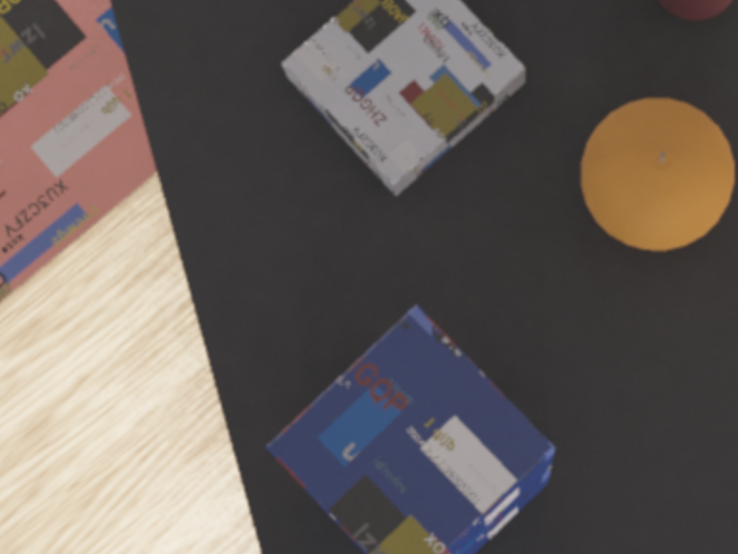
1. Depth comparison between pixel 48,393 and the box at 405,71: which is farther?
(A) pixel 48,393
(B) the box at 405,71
(A)
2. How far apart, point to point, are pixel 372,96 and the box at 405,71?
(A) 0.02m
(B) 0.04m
(A)
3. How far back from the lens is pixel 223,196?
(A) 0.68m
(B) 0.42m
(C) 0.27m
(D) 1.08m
(D)
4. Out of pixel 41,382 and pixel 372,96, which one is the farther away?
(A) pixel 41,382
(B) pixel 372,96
(A)
